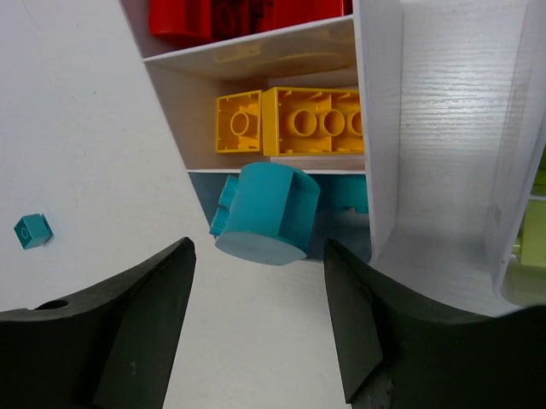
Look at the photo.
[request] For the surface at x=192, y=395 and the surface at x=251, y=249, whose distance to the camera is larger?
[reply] surface at x=192, y=395
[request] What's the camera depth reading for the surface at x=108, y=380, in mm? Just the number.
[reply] 73
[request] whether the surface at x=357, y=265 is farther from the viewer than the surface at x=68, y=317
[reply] Yes
